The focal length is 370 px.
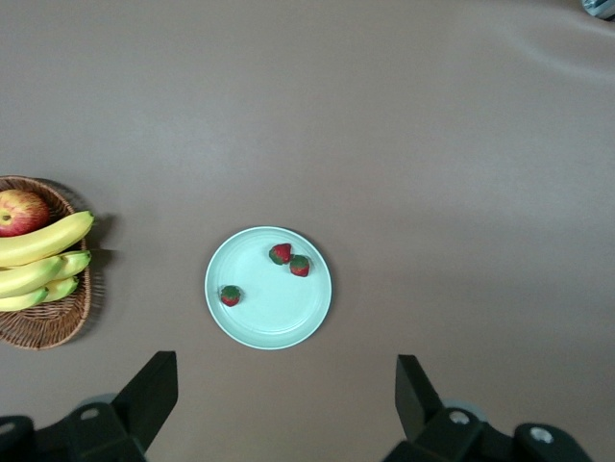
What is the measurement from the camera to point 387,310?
23.93 inches

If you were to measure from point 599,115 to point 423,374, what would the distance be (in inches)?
24.54

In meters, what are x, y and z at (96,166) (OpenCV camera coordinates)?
(-0.341, -0.109, 0.590)

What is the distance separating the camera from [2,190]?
1.876 feet

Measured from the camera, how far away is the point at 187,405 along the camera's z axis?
64.2cm

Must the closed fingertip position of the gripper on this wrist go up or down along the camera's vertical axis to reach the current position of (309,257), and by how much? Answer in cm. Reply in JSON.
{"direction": "up", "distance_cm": 2.7}

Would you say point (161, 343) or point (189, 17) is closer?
point (189, 17)

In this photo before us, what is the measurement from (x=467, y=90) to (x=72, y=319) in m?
0.724

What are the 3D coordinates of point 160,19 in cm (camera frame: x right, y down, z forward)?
(-22.5, -32.4, 55.6)

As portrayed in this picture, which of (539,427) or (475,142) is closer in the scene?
(539,427)

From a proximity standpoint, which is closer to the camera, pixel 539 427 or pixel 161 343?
pixel 539 427

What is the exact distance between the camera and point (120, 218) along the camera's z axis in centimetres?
60.1

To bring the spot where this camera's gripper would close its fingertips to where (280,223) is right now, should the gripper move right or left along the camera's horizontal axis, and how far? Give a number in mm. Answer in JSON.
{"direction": "left", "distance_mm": 38}

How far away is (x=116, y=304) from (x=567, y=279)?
0.739 metres

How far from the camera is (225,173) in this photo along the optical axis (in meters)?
0.586

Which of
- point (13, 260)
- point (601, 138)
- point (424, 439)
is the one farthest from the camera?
point (601, 138)

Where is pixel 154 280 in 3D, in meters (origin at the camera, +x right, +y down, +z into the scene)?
(-0.258, 0.075, 0.613)

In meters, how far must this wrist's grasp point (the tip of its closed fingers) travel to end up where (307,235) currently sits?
0.436

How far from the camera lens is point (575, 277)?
0.591m

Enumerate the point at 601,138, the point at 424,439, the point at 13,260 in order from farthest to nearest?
the point at 601,138, the point at 13,260, the point at 424,439

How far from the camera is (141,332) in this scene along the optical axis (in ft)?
2.055

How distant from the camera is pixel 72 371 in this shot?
641 millimetres

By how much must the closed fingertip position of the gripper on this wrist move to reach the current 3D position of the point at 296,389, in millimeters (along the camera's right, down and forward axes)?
(-14, 200, 467)

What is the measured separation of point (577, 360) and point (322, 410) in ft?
1.414

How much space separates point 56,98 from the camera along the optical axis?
0.577 meters

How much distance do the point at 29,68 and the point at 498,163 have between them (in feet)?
2.424

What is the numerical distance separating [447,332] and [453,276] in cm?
9.4
